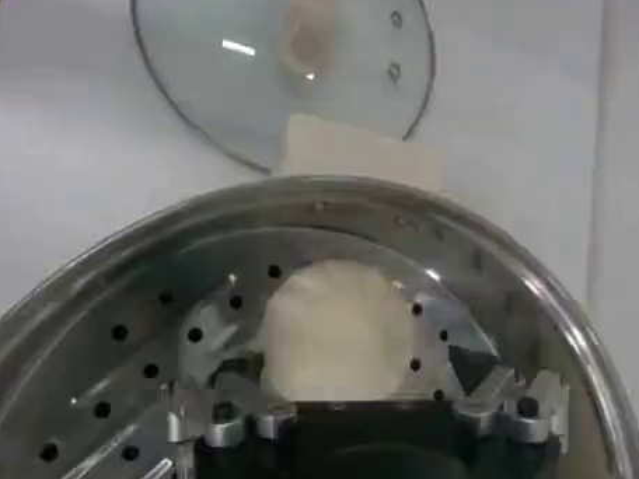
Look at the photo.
Operator: The point at column 38, row 391 or the point at column 191, row 157, which one's closer? Reply in plain English.
Robot: The point at column 38, row 391 is nearer the lens.
Operator: The point at column 590, row 388 or the point at column 220, row 59, which one's closer? Reply in plain English.
Robot: The point at column 590, row 388 is nearer the lens.
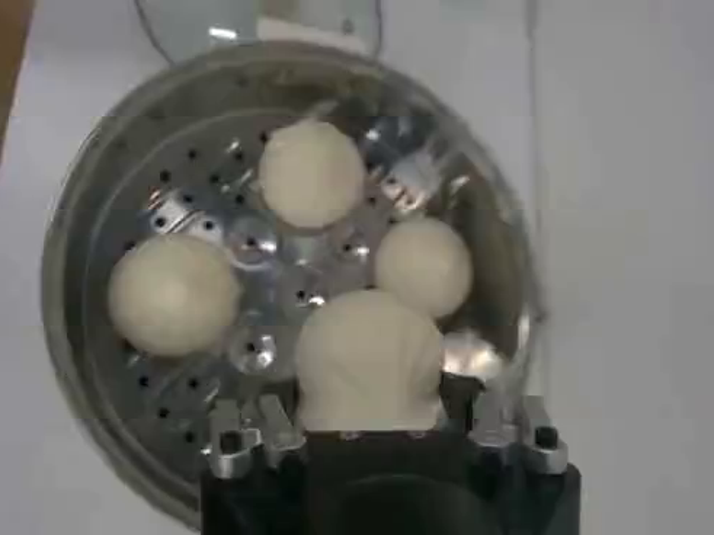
Operator: The point at column 41, row 499 or the others located at column 172, row 294, which one's closer? Reply in plain English.
Robot: The others located at column 172, row 294 is nearer the lens.
Operator: The point at column 125, row 61 or the point at column 147, row 378, which one's closer? Reply in plain English.
Robot: The point at column 147, row 378 is nearer the lens.
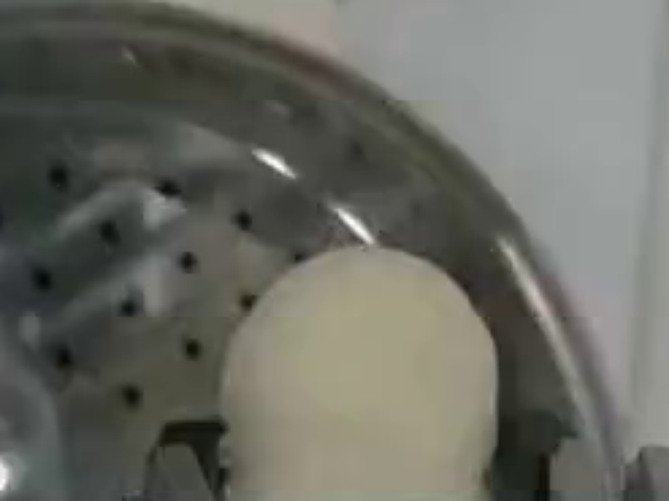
Operator: The point at column 532, row 55 or the point at column 125, row 17, which one's closer? Reply in plain English.
Robot: The point at column 125, row 17 is nearer the lens.
Operator: The point at column 331, row 44 or the point at column 651, row 171, which one's closer? Reply in plain English.
Robot: The point at column 331, row 44 is nearer the lens.
